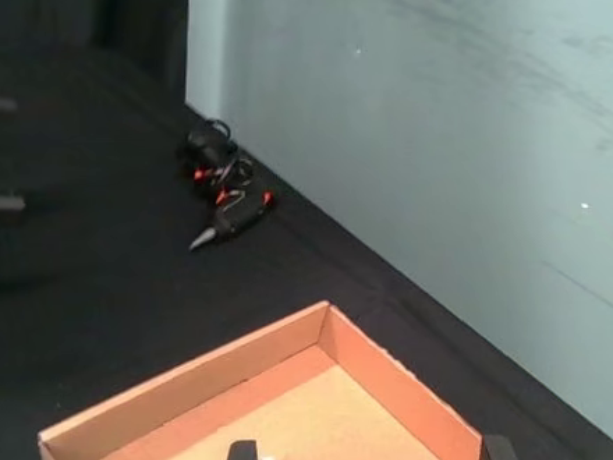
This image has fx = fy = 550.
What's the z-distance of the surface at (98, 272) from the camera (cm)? It's roughly 42.0 cm from the lens.
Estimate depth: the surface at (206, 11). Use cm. About 103.6 cm.
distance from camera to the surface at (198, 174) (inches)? Roughly 20.1 in from the viewpoint.
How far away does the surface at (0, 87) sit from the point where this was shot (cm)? 62.6 cm or so.
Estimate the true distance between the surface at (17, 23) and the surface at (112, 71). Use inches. Looks like 6.5 in.
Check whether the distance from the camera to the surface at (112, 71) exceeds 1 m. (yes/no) No
